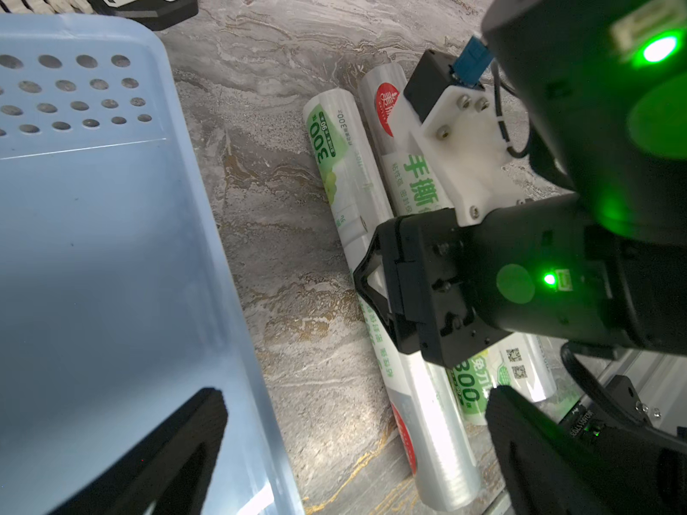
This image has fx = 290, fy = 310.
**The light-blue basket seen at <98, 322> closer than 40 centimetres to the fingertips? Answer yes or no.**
yes

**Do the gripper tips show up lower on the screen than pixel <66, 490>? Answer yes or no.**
no

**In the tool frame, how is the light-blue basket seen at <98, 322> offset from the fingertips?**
16.3 centimetres to the left; 3.5 centimetres down; 7.8 centimetres forward

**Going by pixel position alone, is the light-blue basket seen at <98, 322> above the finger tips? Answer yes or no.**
yes

